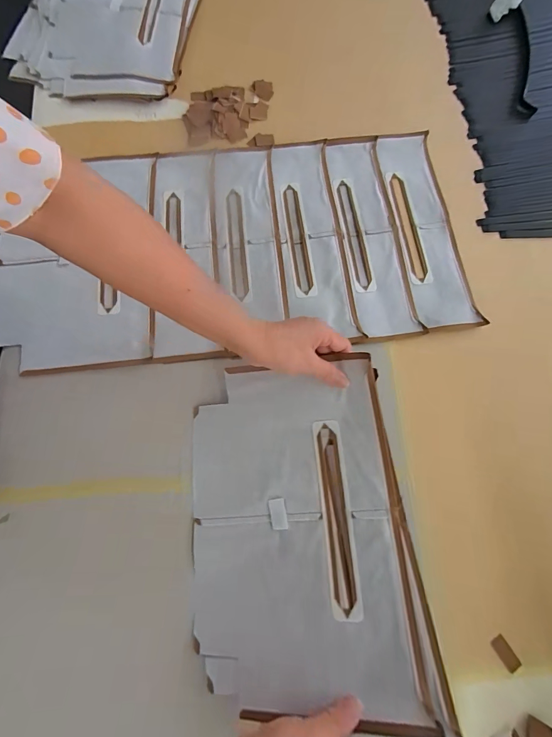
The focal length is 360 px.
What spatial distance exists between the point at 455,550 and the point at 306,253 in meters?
0.43

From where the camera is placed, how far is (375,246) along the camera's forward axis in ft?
1.71

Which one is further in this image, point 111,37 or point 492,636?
point 111,37

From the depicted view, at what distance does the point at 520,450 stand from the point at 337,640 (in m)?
0.32

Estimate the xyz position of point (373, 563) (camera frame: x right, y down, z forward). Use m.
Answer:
(0.103, 0.202, 0.413)

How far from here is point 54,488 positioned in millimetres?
458

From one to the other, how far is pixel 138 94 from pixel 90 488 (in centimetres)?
61.8

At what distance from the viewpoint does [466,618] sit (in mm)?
448

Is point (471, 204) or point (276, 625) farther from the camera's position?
point (471, 204)

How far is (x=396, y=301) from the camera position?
508 mm

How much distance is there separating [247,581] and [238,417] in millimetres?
180

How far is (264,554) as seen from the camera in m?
0.44

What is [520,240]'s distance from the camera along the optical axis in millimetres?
525

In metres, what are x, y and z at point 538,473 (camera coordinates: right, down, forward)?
(0.334, 0.127, 0.482)

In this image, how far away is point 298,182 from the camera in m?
0.54

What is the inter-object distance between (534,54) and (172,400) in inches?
34.20

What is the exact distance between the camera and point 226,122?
55.4 centimetres

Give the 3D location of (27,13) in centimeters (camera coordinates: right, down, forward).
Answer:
(-46.3, -66.2, 57.1)

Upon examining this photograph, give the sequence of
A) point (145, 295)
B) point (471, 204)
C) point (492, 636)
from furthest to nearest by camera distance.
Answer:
point (471, 204) → point (492, 636) → point (145, 295)

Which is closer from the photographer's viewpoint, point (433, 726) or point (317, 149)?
point (433, 726)

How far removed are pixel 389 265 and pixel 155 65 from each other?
1.767 ft

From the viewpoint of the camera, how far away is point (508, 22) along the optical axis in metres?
0.59

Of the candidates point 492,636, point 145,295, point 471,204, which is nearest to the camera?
point 145,295
